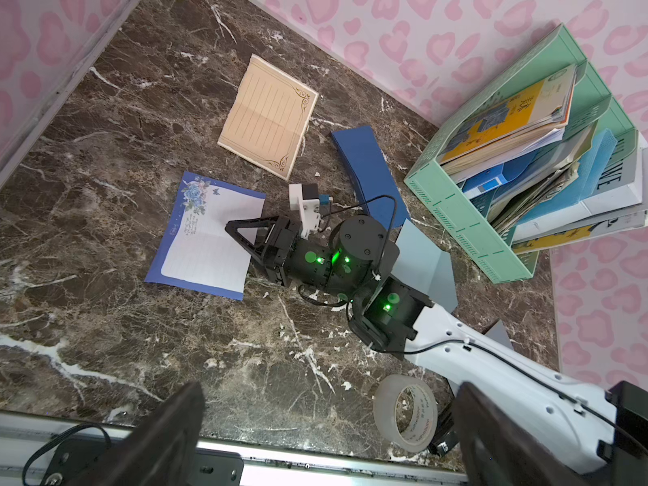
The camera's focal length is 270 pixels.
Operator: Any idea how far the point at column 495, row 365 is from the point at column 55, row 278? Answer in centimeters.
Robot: 50 cm
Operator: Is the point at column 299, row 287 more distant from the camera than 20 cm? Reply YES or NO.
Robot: YES
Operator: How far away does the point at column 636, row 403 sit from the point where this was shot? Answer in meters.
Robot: 0.23 m
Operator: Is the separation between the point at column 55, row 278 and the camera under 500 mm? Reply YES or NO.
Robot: YES
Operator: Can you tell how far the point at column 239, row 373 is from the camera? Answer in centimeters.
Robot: 39 cm
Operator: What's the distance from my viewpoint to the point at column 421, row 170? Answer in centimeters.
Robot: 56 cm
